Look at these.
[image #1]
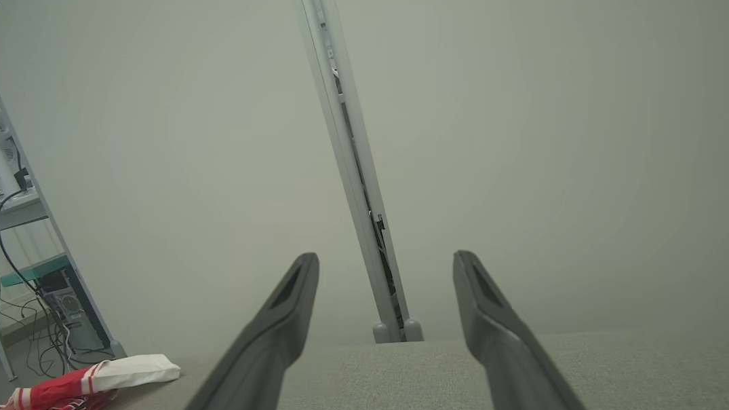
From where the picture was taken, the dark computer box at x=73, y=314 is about 148 centimetres away.
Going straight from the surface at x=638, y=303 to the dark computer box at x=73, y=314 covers 204 centimetres.
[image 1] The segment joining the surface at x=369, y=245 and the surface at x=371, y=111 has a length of 27 centimetres.
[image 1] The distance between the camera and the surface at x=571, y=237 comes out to 59 centimetres.
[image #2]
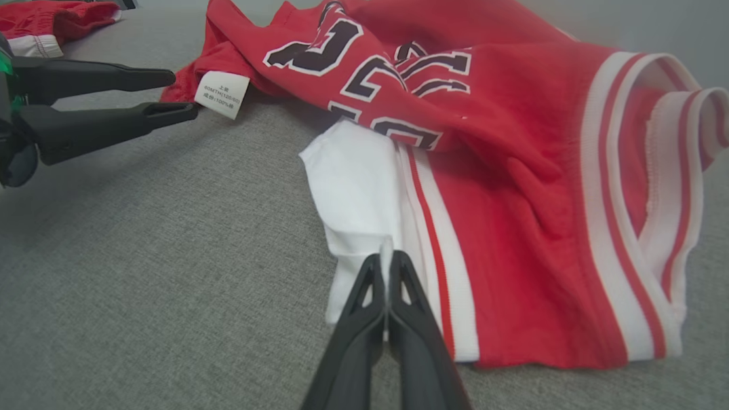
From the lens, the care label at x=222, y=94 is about 21 centimetres away.
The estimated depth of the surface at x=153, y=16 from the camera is 41 centimetres.
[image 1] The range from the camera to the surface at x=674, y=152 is 50 centimetres.
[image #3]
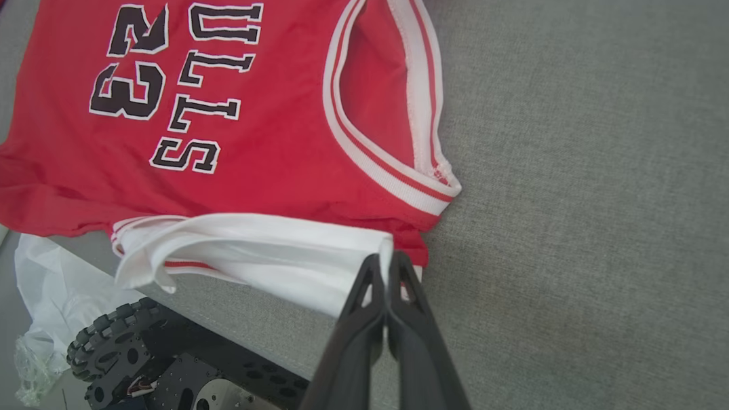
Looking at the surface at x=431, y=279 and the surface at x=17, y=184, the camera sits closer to the surface at x=431, y=279.
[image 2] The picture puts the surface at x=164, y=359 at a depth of 13 centimetres.
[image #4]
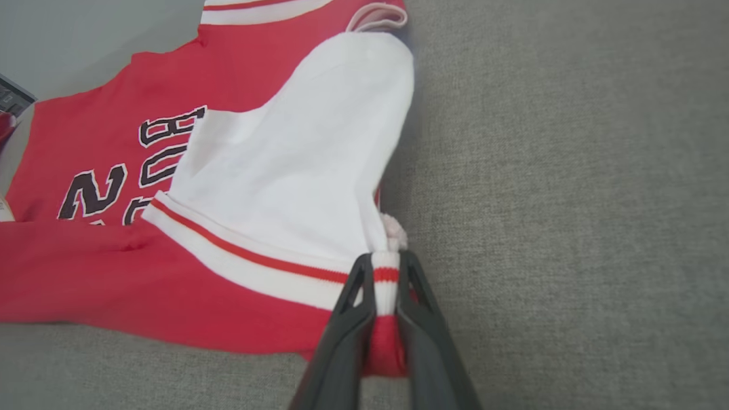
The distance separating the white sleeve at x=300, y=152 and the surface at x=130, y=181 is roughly 15 centimetres.
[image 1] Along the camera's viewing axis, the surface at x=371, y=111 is 66 centimetres out.
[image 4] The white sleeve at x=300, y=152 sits 15 centimetres from the camera.
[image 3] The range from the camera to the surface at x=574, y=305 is 14 centimetres.
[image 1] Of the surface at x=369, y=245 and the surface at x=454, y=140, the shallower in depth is the surface at x=454, y=140.
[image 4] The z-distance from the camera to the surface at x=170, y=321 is 16 centimetres.
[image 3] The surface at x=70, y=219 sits 23 centimetres from the camera.
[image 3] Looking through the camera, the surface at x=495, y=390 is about 15 centimetres away.
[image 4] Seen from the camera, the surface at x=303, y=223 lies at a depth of 14 centimetres.
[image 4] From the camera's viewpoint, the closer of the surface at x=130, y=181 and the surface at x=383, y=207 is the surface at x=383, y=207.
